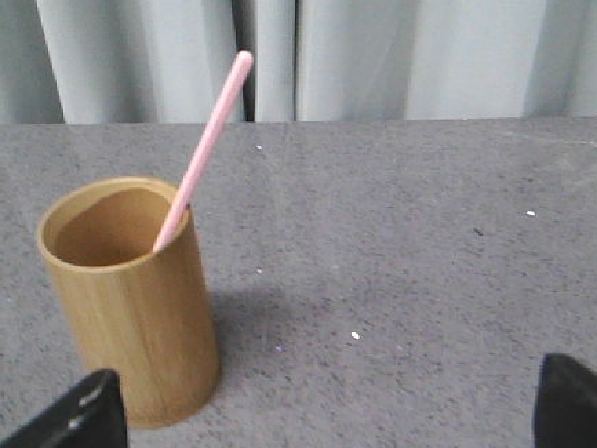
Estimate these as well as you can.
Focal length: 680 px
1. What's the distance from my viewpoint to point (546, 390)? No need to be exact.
11cm.
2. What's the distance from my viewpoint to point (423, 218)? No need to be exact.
57cm.
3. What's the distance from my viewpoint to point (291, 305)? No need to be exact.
49cm.
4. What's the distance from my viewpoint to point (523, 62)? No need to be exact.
66cm.
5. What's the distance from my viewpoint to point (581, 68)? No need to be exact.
70cm.
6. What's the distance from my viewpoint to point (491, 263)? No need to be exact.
52cm.
